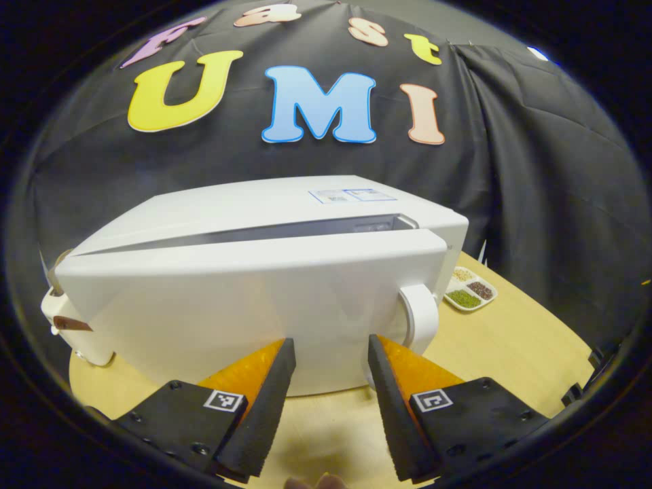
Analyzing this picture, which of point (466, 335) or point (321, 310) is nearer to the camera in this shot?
point (321, 310)

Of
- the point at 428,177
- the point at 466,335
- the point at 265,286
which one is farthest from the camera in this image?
the point at 428,177

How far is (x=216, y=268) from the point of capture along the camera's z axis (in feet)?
0.353

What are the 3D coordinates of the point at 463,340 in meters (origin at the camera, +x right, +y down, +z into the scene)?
(0.267, 0.211, 0.321)

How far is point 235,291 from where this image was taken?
11.5 cm

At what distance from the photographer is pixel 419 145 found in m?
0.689

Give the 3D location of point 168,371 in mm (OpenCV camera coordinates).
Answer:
(-173, 154, 149)

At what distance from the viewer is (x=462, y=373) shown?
9.86 inches

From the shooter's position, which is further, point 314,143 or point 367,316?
point 314,143

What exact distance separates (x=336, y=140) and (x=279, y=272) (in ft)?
2.057

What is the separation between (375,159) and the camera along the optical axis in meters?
0.678

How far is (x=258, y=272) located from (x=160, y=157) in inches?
22.94

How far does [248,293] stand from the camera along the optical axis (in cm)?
11.7

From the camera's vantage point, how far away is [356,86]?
52.3cm

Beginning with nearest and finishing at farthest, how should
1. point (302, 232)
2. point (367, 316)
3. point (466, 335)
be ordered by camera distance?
point (367, 316) < point (302, 232) < point (466, 335)

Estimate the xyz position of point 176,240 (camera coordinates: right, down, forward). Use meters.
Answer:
(-0.118, -0.004, 0.142)

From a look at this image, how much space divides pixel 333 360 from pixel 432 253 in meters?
0.135

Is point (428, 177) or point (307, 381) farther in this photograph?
point (428, 177)

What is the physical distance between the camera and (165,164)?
429 mm

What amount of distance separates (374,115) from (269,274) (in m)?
0.730

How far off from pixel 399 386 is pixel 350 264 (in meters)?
0.080

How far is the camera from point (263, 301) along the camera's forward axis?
0.400 feet

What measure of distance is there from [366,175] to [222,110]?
0.516m
